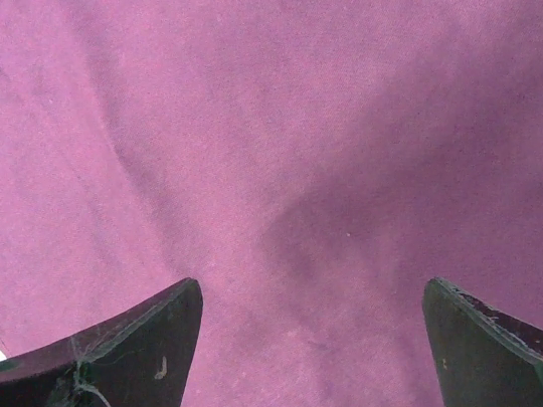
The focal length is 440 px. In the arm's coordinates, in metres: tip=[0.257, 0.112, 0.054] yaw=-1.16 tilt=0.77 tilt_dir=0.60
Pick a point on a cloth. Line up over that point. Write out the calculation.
Cloth: at (311, 148)
Where the gripper would land: (332, 260)
Offset right in the picture ≈ -0.008 m
Offset up in the picture ≈ 0.051 m
Picture right, in the arm's axes = (cos(yaw), sin(yaw)) = (cos(-1.16), sin(-1.16)) = (0.399, -0.917)
Picture up, in the arm's axes = (-sin(yaw), cos(yaw)) = (0.917, 0.399)
Move = offset right * picture right + offset up * picture up = -0.008 * (0.399, -0.917) + 0.051 * (0.917, 0.399) = (0.044, 0.028) m
Target = tip + move = (0.257, 0.112) + (0.044, 0.028) = (0.301, 0.140) m
Length of the move = sqrt(0.044^2 + 0.028^2) = 0.052 m
Lined up to begin with (within 0.02 m)? 0.052 >= 0.02, so no
